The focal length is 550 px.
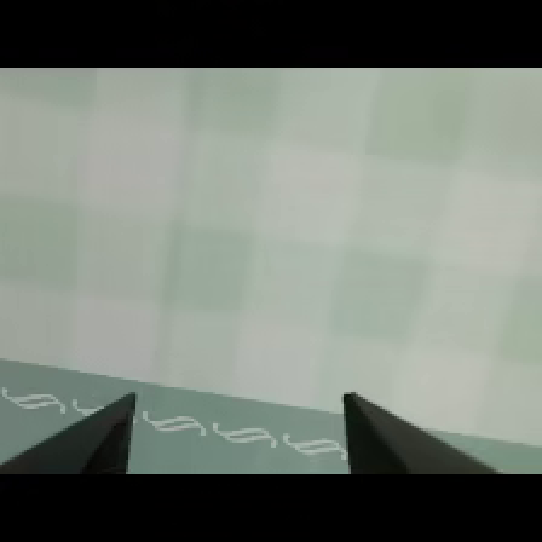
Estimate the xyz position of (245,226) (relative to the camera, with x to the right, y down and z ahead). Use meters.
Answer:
(0.005, -0.035, 0.260)

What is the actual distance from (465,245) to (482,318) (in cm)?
3.7

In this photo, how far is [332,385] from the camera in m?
0.279

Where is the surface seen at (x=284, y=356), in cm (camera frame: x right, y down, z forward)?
(2.4, 2.8, 27.6)

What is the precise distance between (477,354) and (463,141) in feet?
0.336

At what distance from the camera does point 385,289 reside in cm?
26.6

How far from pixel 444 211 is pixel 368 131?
0.051 m

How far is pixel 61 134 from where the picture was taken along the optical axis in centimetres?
25.2

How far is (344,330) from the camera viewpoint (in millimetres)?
272

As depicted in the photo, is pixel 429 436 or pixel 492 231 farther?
pixel 492 231

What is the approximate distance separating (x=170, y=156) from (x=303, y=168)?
6.1cm

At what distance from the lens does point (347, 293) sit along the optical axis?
267 millimetres

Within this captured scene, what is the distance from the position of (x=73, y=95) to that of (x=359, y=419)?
0.184 metres

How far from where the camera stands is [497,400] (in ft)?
0.915

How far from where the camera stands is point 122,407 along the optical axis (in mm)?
179

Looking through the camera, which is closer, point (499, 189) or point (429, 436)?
point (429, 436)

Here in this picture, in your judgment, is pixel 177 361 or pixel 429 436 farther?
pixel 177 361

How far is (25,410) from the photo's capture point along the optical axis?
289 mm

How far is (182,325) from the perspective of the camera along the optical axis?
0.274 metres

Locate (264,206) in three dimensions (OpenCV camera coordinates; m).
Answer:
(0.014, -0.044, 0.258)

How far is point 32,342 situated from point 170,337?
0.070 meters
